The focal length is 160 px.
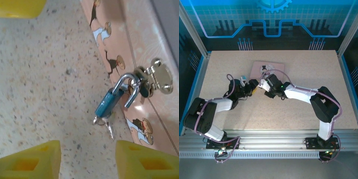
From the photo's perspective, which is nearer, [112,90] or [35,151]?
[35,151]

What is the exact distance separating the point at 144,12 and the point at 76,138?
0.118 meters

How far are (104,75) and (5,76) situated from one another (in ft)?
0.311

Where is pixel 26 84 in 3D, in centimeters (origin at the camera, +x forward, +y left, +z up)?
(14.6, 5.8, 0.5)

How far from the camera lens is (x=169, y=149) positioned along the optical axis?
11.7cm

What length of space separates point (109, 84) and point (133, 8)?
0.271ft

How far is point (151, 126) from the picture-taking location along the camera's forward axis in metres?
0.129

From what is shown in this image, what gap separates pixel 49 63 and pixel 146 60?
0.091 metres

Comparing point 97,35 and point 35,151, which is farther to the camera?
point 97,35

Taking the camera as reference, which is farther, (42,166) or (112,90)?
(112,90)

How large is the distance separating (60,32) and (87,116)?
8.8 cm

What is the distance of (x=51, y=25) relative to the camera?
0.160m

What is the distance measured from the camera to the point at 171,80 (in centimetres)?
9.3

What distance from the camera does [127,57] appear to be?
12.6 cm

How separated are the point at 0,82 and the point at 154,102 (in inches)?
5.03

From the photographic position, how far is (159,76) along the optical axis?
10.1 cm

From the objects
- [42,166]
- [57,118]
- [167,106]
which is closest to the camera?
[42,166]

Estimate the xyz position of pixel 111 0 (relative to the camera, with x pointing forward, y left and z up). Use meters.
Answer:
(0.121, -0.016, 0.067)

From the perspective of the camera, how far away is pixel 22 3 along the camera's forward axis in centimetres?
7.8

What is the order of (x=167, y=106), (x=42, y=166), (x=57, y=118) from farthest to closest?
(x=57, y=118)
(x=167, y=106)
(x=42, y=166)

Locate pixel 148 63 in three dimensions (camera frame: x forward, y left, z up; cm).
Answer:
(10.6, -3.8, 1.7)

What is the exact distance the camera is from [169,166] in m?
0.065

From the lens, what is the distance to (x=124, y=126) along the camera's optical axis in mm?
168
